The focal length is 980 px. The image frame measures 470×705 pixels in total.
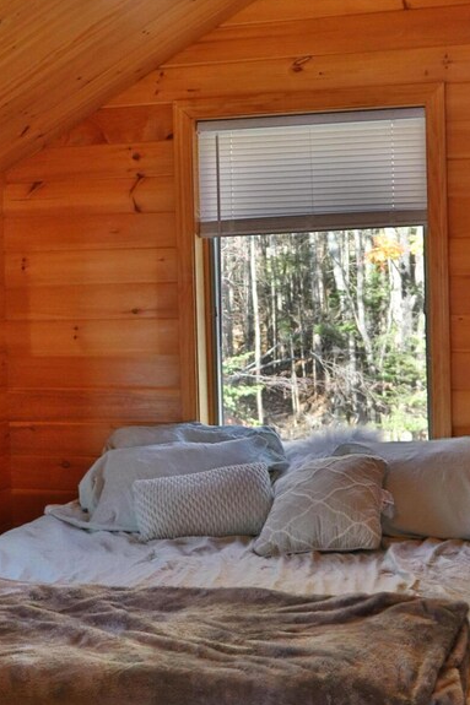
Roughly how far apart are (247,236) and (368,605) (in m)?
1.72

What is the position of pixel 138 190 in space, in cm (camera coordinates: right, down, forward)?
(-36, -61, 367)

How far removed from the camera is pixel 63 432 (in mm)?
3810

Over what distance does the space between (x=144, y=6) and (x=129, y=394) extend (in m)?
1.42

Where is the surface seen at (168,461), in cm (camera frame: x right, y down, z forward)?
(-22, 36, 329)

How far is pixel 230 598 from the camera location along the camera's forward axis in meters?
2.42

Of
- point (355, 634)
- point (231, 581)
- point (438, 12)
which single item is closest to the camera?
point (355, 634)

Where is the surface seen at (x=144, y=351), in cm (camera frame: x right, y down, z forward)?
(-34, -1, 371)

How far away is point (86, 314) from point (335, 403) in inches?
39.6

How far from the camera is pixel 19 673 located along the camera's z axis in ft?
6.58

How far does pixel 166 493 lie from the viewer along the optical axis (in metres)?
3.15

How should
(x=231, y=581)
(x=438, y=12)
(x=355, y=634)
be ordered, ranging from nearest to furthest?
(x=355, y=634), (x=231, y=581), (x=438, y=12)

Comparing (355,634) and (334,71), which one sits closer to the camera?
(355,634)

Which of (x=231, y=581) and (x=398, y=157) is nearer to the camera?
(x=231, y=581)

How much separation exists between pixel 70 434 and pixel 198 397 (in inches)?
21.2

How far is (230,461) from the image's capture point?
10.8ft

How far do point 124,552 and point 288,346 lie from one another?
3.34ft

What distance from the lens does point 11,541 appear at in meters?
3.06

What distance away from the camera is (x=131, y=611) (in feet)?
7.81

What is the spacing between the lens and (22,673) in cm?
200

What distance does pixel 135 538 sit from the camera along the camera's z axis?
3.14 meters

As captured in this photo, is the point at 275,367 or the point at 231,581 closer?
the point at 231,581

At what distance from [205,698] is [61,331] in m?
2.12
